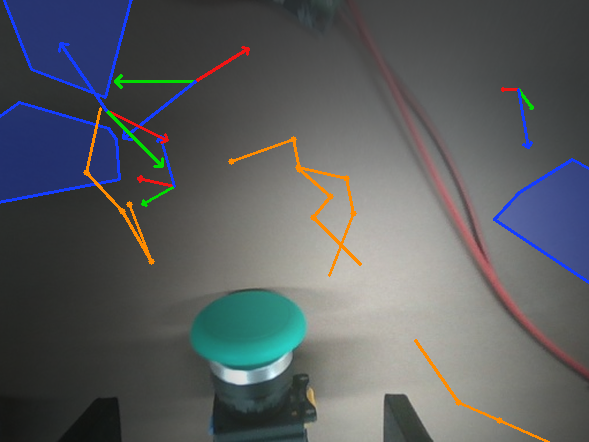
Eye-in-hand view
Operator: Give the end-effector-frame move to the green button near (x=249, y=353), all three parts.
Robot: left: 0.0cm, up: 2.7cm and back: 2.0cm
